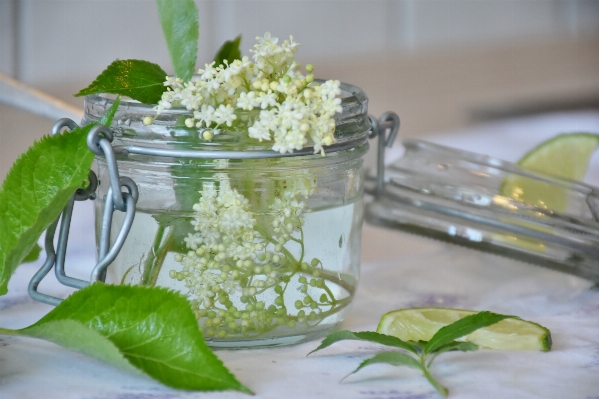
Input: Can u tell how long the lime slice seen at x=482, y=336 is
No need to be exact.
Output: 0.05 m
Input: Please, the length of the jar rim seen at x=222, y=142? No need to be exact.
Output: 0.09 m
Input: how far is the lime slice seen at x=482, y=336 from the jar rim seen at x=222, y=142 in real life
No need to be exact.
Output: 0.11 m
